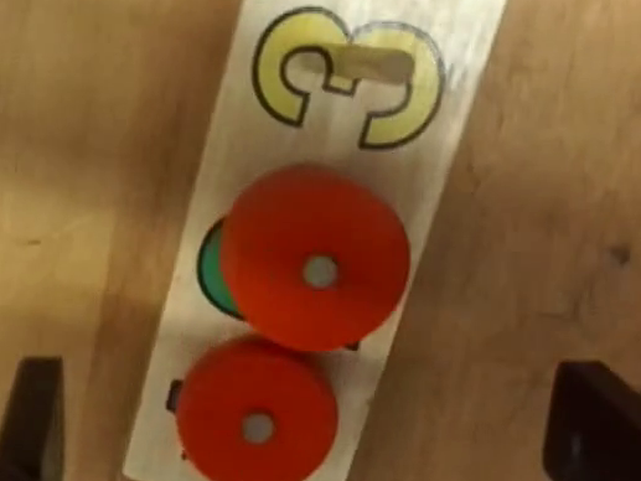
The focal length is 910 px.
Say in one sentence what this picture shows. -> Two red discs sit on pegs on a pale wooden board, seen from above between dark gripper fingers.
how far between the smaller disc at pixel (257, 415) and the point at (63, 313)
(Unit: metres) -> 0.053
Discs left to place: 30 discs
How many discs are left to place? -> There are 30 discs left to place.
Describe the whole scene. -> A narrow, light wooden board lies at a slant on a brown wooden surface. Two round red pieces are on its pegs, partly hiding printed markings, while another peg is empty. Dark gripper fingers show at the lower left and right edges.
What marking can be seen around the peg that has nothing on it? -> It is a yellow number 3 with a dark outline.
